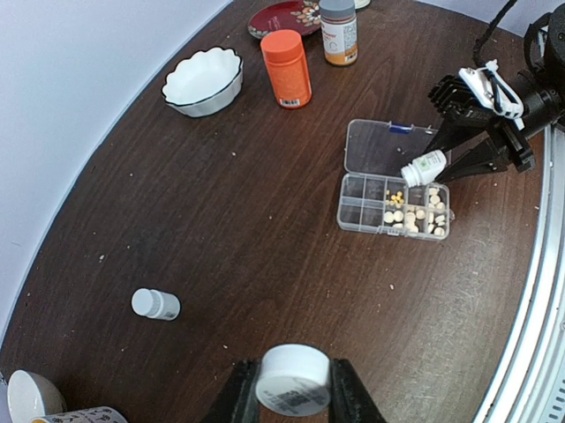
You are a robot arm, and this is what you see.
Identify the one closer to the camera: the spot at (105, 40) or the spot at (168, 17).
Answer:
spot at (105, 40)
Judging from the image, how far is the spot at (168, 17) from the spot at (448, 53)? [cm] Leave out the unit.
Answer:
56.0
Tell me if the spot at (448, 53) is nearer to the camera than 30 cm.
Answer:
nope
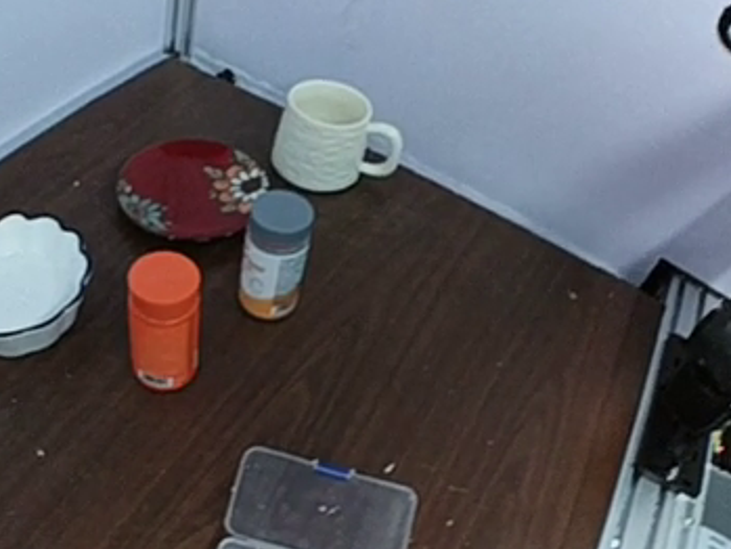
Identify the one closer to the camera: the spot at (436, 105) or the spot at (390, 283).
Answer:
spot at (390, 283)
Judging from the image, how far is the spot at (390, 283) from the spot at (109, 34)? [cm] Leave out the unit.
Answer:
48.0
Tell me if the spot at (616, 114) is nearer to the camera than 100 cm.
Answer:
yep
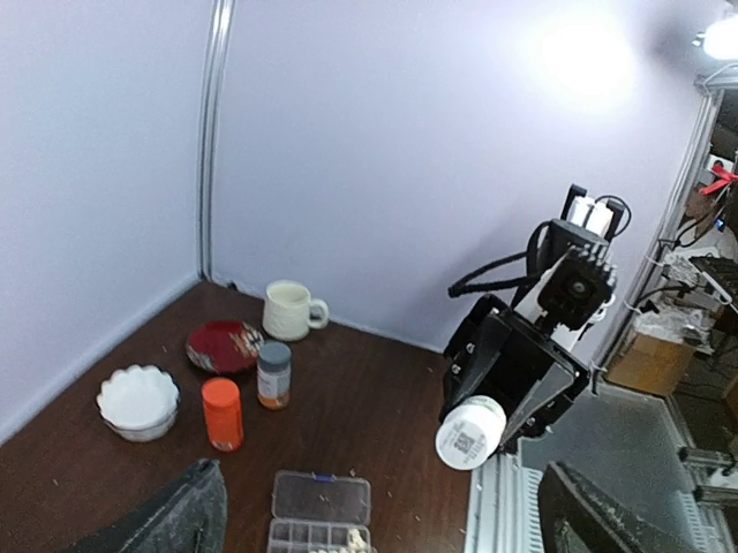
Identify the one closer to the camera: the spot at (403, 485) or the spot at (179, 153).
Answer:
spot at (403, 485)
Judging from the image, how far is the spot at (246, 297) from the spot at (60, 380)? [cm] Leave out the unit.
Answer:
46.6
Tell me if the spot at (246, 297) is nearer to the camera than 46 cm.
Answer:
nope
